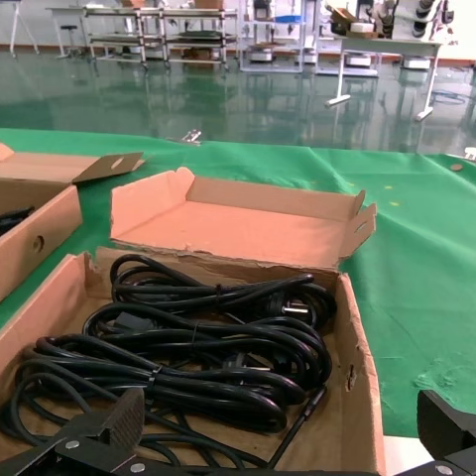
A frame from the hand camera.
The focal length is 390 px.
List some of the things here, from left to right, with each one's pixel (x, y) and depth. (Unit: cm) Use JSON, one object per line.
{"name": "black stool", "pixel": [72, 51], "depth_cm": 477.1}
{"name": "metal shelf rack", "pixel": [139, 39], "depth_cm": 448.2}
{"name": "brown cardboard box", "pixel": [199, 54], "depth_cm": 456.9}
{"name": "metal shelf rack", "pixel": [219, 40], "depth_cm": 436.3}
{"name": "metal shelf rack", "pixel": [260, 51], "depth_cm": 443.5}
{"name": "metal shelf rack", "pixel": [322, 45], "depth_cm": 424.4}
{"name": "brown cardboard box", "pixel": [342, 16], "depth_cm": 289.9}
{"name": "white table", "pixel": [349, 45], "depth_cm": 282.9}

